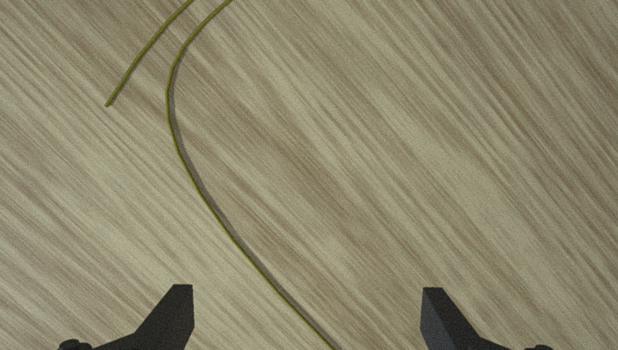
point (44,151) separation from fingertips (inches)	12
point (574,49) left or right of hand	right
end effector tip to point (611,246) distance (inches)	15
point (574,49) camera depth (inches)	14
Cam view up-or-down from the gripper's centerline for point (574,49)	up
